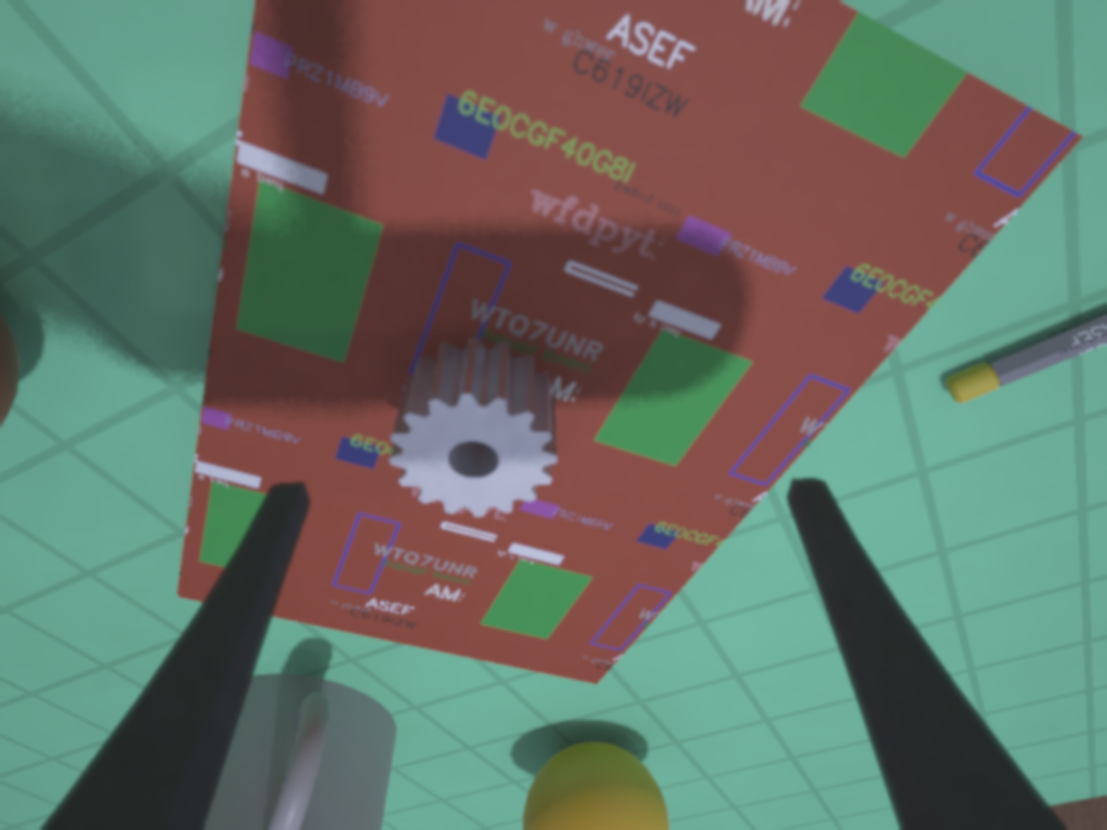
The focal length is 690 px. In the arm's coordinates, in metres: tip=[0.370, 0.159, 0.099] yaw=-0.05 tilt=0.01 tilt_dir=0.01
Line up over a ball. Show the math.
Ball: at (594, 792)
Going straight down, the gripper lands at: (546, 317)
Offset right in the image ≈ 0.019 m
Offset up in the image ≈ -0.222 m
Image right, in the arm's axes = (cos(yaw), sin(yaw)) = (cos(-0.05), sin(-0.05)) = (0.999, -0.050)
Image up, in the arm's axes = (-sin(yaw), cos(yaw)) = (0.050, 0.999)
Move = offset right × image right + offset up × image up = 0.019 × (0.999, -0.050) + (-0.222) × (0.050, 0.999) = (0.008, -0.223) m
New position = tip + move = (0.370, 0.159) + (0.008, -0.223) = (0.378, -0.064) m
Length of the move = √(0.008² + (-0.223)²) = 0.223 m
Lined up before moving (within 0.02 m)? 0.223 ≥ 0.02, so no
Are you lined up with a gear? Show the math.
Gear: at (481, 412)
Going straight down, the gripper lands at: (546, 317)
Offset right in the image ≈ -0.014 m
Offset up in the image ≈ -0.011 m
Image right, in the arm's axes = (cos(yaw), sin(yaw)) = (cos(-0.05), sin(-0.05)) = (0.999, -0.050)
Image up, in the arm's axes = (-sin(yaw), cos(yaw)) = (0.050, 0.999)
Move = offset right × image right + offset up × image up = -0.014 × (0.999, -0.050) + (-0.011) × (0.050, 0.999) = (-0.015, -0.010) m
New position = tip + move = (0.370, 0.159) + (-0.015, -0.010) = (0.355, 0.149) m
Length of the move = √((-0.015)² + (-0.010)²) = 0.018 m
Lined up (within 0.02 m)? 0.018 < 0.02, so yes
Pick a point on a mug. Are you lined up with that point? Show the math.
Mug: at (341, 770)
Going straight down, the gripper lands at: (546, 317)
Offset right in the image ≈ -0.082 m
Offset up in the image ≈ -0.196 m
Image right, in the arm's axes = (cos(yaw), sin(yaw)) = (cos(-0.05), sin(-0.05)) = (0.999, -0.050)
Image up, in the arm's axes = (-sin(yaw), cos(yaw)) = (0.050, 0.999)
Move = offset right × image right + offset up × image up = -0.082 × (0.999, -0.050) + (-0.196) × (0.050, 0.999) = (-0.092, -0.192) m
New position = tip + move = (0.370, 0.159) + (-0.092, -0.192) = (0.278, -0.033) m
Length of the move = √((-0.092)² + (-0.192)²) = 0.213 m
Lined up (within 0.02 m)? 0.213 ≥ 0.02, so no
